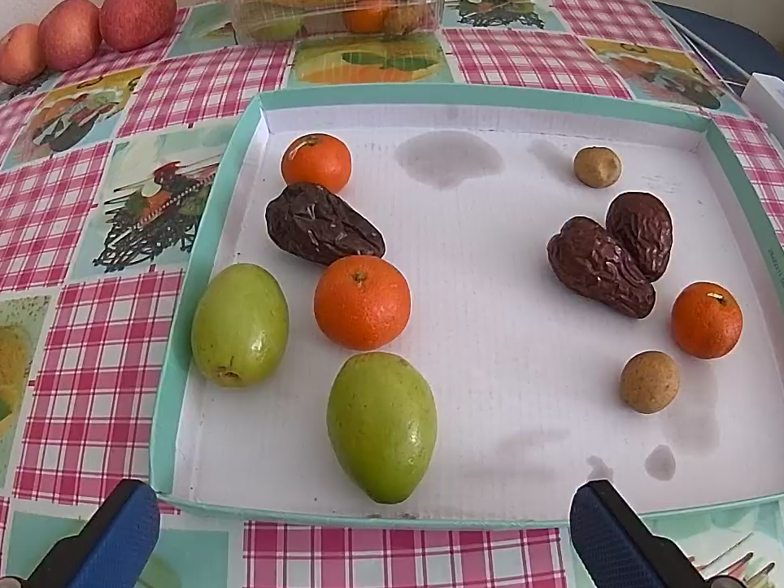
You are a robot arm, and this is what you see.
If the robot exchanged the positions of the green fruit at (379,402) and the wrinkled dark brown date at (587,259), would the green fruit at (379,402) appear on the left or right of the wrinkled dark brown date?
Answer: right
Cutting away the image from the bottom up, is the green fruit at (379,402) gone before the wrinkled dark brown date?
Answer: yes
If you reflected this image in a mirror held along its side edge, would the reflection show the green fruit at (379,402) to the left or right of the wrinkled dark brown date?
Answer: right
